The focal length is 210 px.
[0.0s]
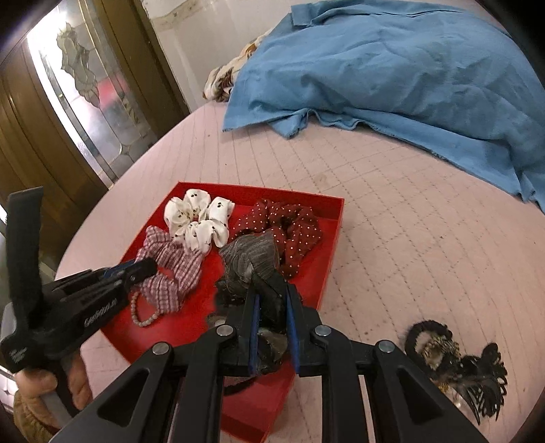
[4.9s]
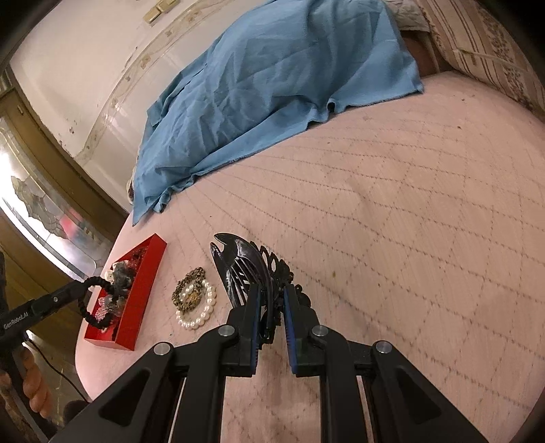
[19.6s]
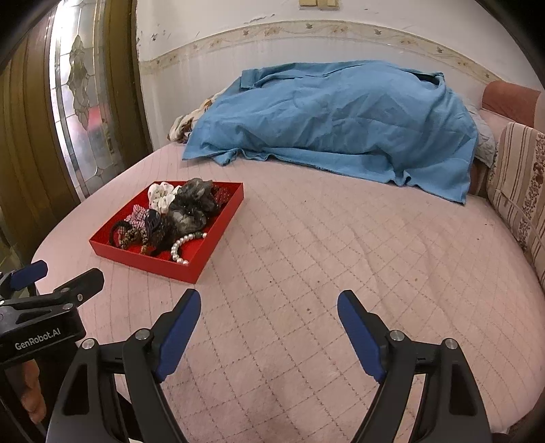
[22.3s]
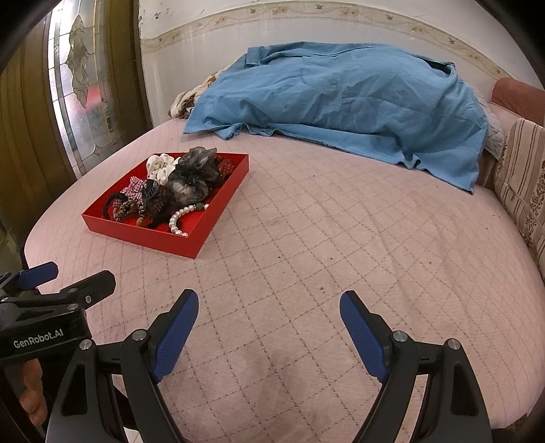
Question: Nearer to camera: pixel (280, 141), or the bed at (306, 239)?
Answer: The bed at (306, 239).

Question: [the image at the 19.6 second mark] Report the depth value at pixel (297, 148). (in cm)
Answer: 59.3 centimeters.

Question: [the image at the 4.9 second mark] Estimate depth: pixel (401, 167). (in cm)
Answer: 19.2 centimeters.

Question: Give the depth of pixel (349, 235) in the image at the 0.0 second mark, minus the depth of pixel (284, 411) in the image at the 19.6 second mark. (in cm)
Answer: 7.9 centimeters.

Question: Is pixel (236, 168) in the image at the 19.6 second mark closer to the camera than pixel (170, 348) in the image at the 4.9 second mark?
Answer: Nope.

